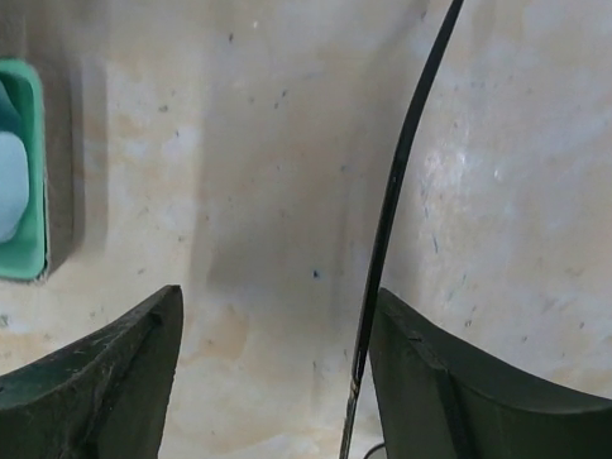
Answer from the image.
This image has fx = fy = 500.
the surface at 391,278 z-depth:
0.16m
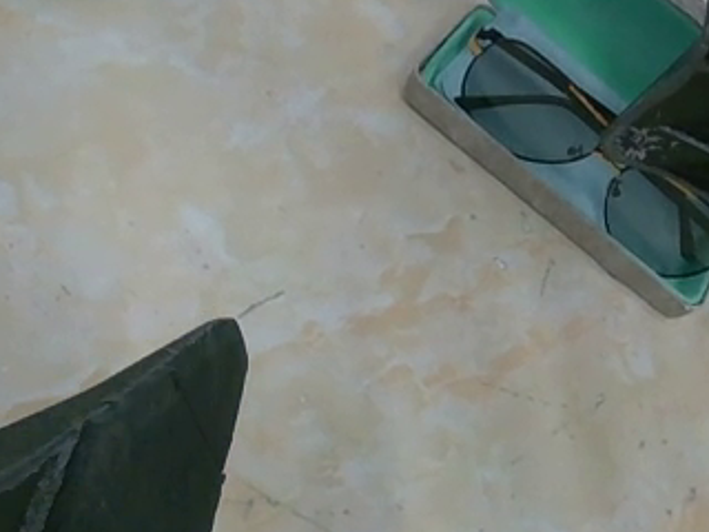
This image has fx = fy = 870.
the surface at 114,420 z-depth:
0.11m
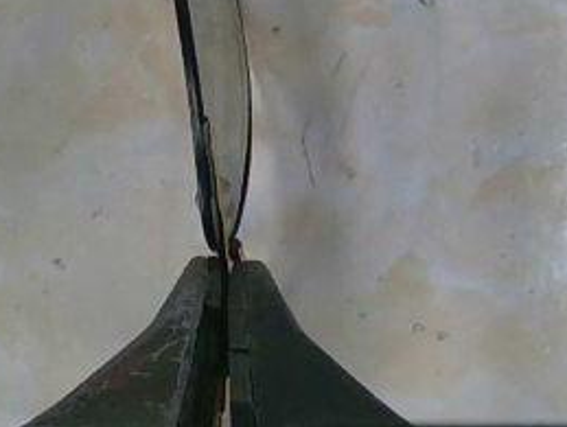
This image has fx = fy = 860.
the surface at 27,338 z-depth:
0.21m
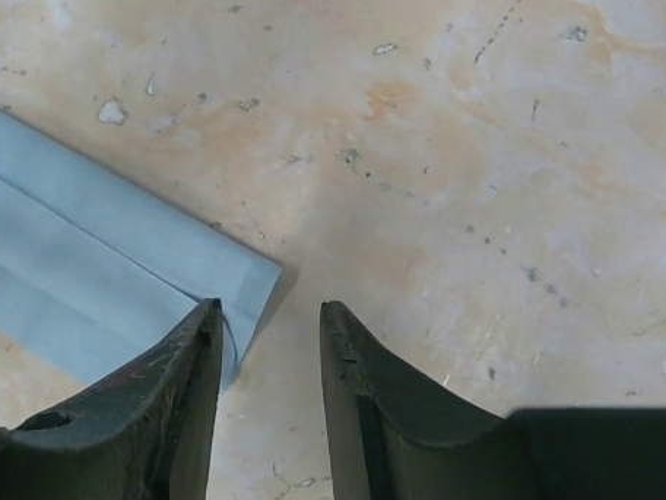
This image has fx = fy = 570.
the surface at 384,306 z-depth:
0.17m
